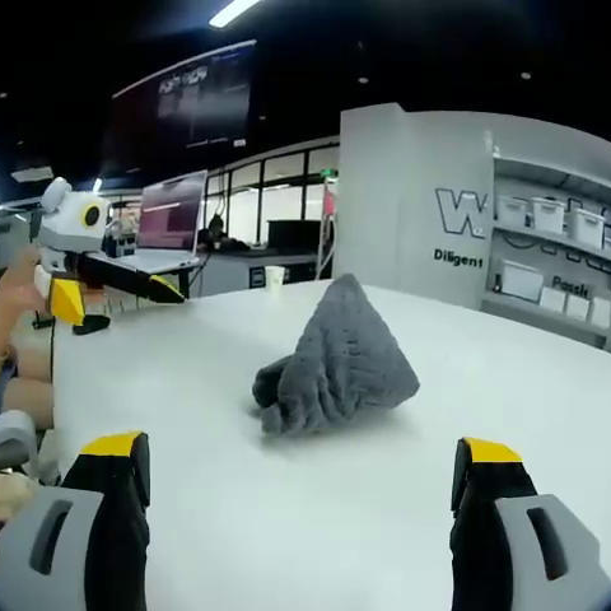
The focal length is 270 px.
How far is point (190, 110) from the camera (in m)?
0.526
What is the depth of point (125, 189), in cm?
453.5
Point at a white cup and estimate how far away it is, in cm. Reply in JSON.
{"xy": [274, 273], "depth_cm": 92.5}
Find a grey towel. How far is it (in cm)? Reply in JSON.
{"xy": [348, 368], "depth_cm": 26.4}
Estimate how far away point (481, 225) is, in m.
1.975
